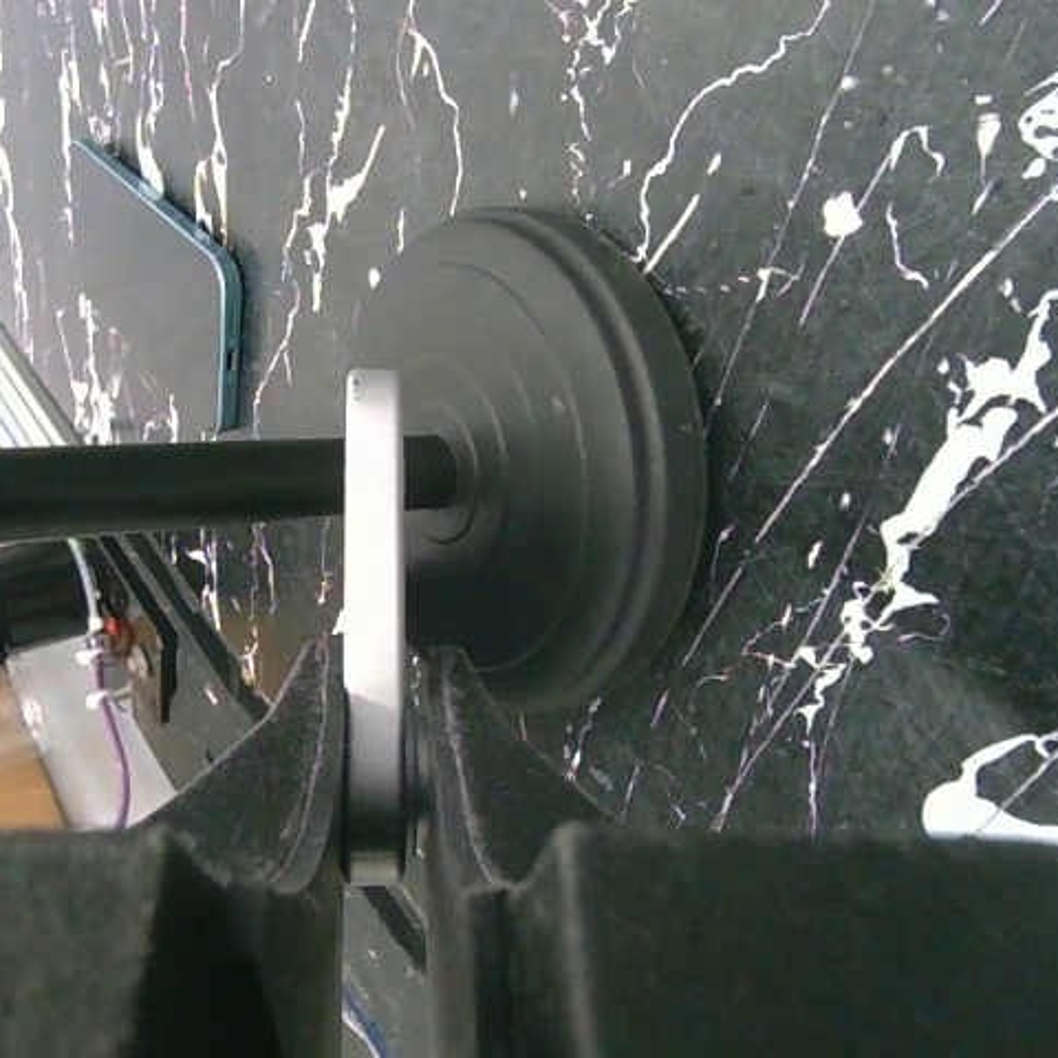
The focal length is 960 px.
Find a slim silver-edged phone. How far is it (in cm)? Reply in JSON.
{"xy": [373, 519], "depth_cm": 12.4}
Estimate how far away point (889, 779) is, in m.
0.166
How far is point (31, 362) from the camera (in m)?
0.591
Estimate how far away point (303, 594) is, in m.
0.347
